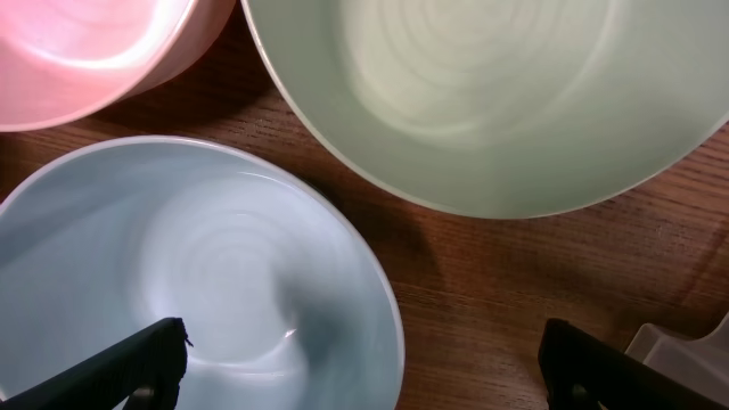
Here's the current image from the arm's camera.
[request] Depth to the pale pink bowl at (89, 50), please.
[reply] about 12.6 cm
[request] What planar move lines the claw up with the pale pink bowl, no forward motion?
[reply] left 9.4 cm, up 6.5 cm
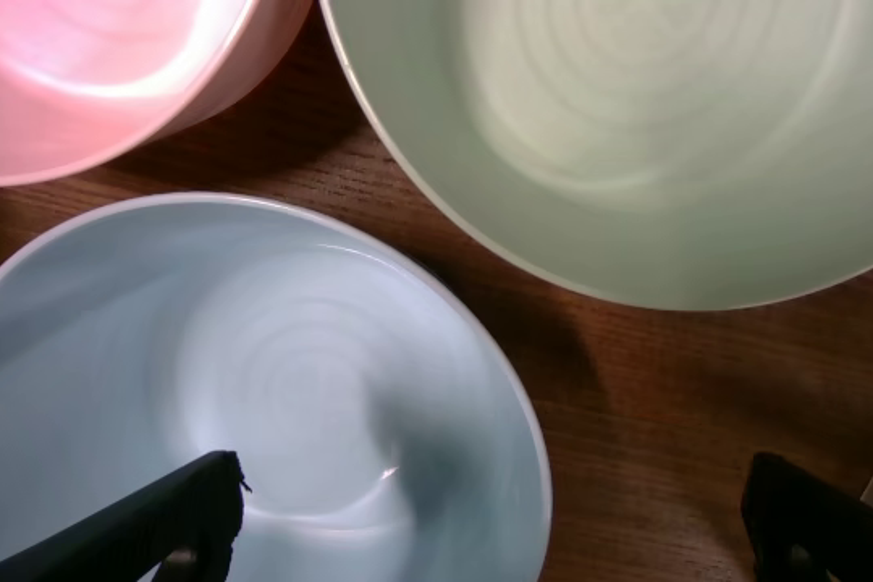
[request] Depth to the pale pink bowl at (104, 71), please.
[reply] about 12.6 cm
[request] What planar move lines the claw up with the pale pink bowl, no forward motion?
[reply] left 9.4 cm, up 6.5 cm
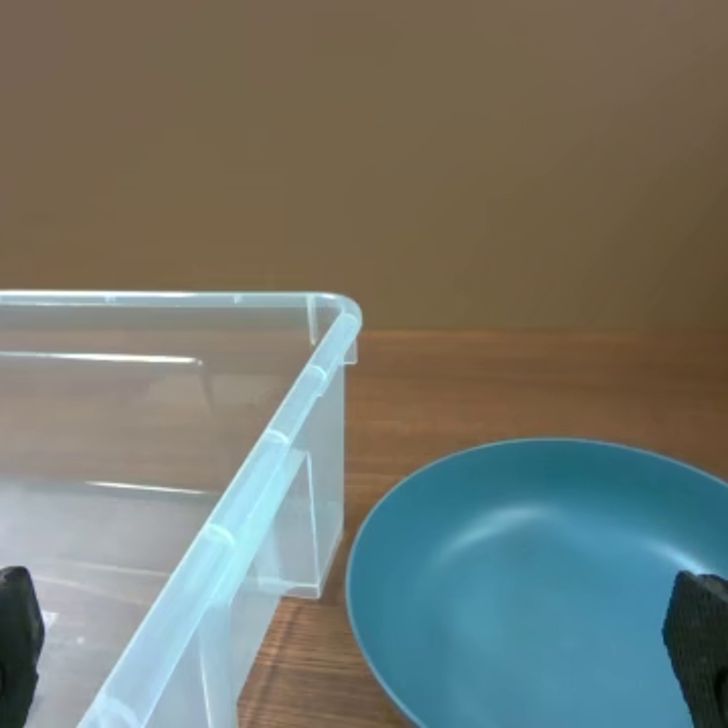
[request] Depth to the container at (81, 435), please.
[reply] about 41.9 cm
